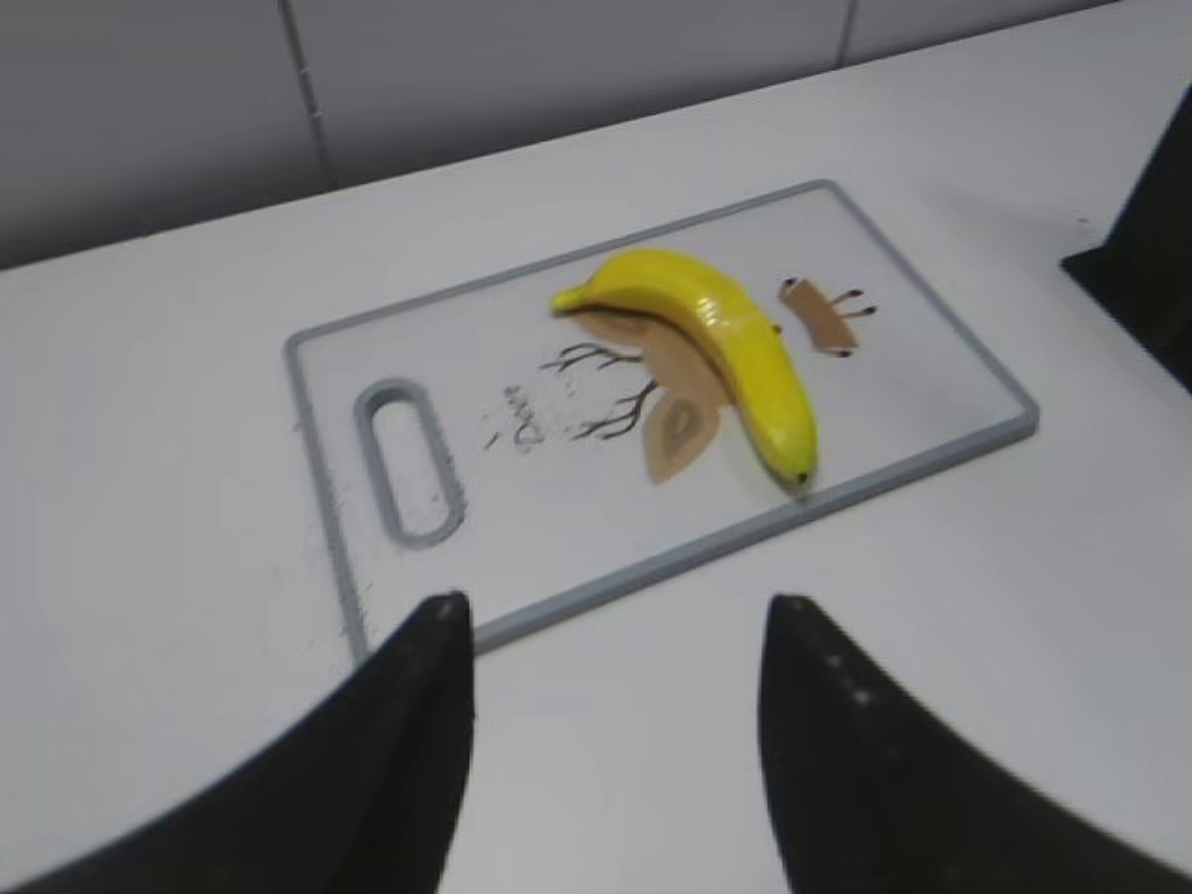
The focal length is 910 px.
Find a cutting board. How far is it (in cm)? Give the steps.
Position in the image: (477, 470)
Edge pixels: (320, 512), (960, 323)
Span in pixels = sqrt((960 - 320)**2 + (512 - 323)**2) = 667 px
Physical span ~ 35.6 cm
Depth = focal length * physical span / span in pixels = 910 * 35.6 / 667 = 48.6 cm
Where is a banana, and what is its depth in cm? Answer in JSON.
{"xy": [663, 284], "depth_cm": 49.4}
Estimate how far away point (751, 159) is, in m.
0.609
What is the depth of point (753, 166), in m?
0.604
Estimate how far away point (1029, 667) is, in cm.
39.2
